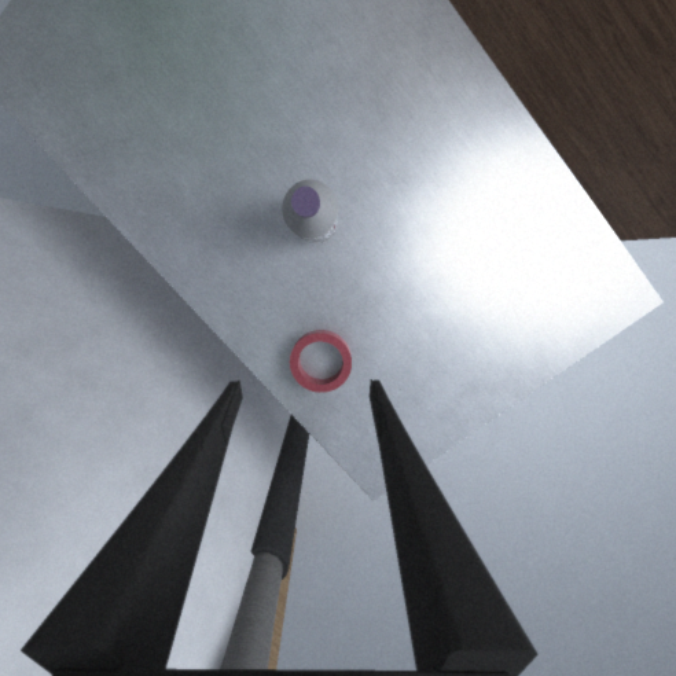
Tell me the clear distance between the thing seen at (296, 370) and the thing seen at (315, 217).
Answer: roughly 14.5 cm
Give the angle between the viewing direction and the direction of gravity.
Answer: roughly 15 degrees
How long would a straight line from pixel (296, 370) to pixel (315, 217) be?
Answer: roughly 26.5 cm
